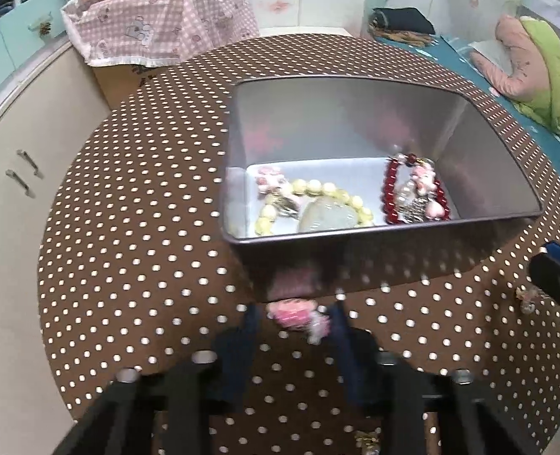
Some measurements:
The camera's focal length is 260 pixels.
Measured from the camera, the farther of the pink charm located at (292, 315) and the dotted round table located at (129, 231) is the dotted round table.
Measured from the camera, the farther of point (396, 72) and the dark metal box located at (397, 256) is point (396, 72).
Measured from the camera, the farther of the pearl earring located at (370, 450) and point (492, 268) is point (492, 268).
Measured from the camera, the farther of point (153, 169) and point (298, 134) is point (153, 169).
Measured from the camera, the farther of point (165, 98) and point (360, 308) is point (165, 98).
From the viewpoint of this photo, point (171, 354) is 5 inches away.
